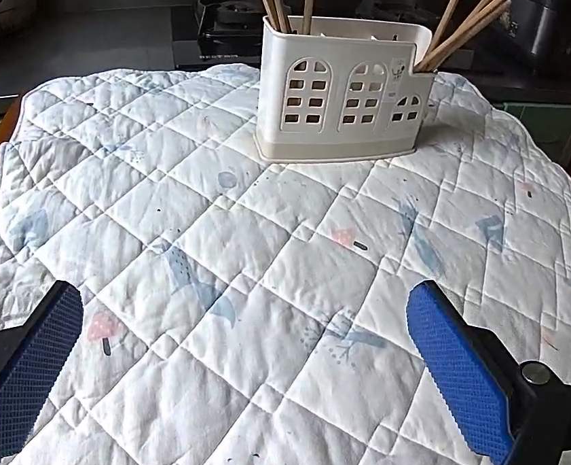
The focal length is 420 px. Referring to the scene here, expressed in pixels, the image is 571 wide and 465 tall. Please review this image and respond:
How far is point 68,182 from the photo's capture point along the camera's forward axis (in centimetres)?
38.4

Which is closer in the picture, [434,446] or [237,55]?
[434,446]

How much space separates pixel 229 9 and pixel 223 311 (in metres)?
0.76

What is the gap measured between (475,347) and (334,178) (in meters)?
0.36

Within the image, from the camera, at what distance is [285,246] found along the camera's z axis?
358 mm

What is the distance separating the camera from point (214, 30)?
778 mm

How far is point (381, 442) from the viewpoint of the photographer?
0.791 feet

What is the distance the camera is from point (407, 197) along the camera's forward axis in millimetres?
425

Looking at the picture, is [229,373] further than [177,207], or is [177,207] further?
[177,207]

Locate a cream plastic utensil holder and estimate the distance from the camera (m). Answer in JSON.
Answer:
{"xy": [345, 91], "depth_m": 0.401}

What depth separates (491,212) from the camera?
425mm

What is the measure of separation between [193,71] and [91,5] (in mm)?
533

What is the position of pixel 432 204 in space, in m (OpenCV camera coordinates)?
(0.155, -0.025, 0.423)

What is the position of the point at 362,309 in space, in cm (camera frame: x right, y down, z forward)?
(6.0, 6.1, 32.1)

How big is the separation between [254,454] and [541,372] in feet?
0.65

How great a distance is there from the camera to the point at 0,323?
0.839 ft

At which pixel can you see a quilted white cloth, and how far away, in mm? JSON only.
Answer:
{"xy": [254, 306], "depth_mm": 309}

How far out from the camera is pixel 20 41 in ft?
2.37

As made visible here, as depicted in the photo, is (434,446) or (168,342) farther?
(168,342)

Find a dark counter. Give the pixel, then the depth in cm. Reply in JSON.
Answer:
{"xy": [78, 34], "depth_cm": 76.2}
